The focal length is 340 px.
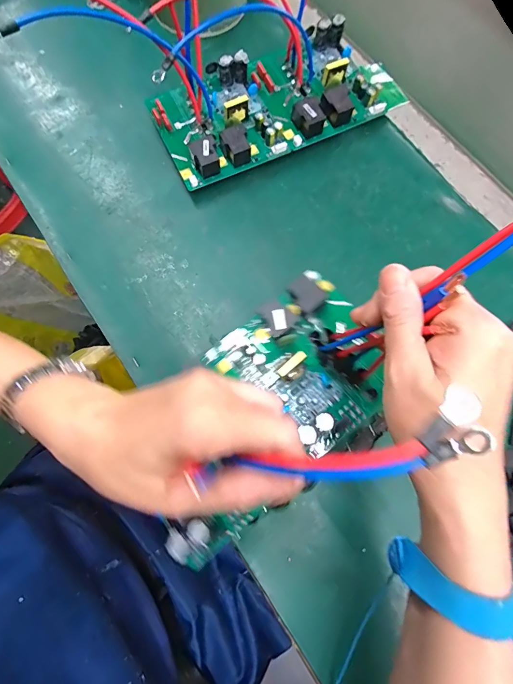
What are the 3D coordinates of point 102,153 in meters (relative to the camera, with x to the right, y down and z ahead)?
(-0.177, -0.216, 0.387)

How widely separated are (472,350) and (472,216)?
0.286 metres

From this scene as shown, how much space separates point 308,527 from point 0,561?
0.215m

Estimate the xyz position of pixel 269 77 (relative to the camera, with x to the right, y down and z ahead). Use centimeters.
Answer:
(1.5, -29.8, 38.4)

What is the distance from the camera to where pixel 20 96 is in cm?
39.7

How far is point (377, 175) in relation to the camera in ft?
1.267

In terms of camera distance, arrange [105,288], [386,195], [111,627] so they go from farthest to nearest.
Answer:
[386,195], [105,288], [111,627]

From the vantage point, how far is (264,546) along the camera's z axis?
288 mm

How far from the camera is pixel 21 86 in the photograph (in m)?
0.401

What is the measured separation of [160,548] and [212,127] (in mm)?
440

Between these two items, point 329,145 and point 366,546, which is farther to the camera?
point 329,145

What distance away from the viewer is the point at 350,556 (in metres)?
0.291

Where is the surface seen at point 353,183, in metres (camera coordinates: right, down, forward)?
(0.107, -0.176, 0.383)

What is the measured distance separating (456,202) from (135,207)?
34.7 cm

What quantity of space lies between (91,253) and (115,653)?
32.8cm

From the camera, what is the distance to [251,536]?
0.951 ft

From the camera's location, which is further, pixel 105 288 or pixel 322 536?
pixel 105 288

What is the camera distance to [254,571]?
0.285 metres

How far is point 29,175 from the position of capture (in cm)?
37.8

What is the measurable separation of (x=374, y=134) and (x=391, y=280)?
0.303 metres

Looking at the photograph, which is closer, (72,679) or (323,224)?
(72,679)

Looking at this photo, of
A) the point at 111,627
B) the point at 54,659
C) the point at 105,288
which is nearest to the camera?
the point at 54,659

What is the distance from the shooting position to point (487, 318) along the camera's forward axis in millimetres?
161
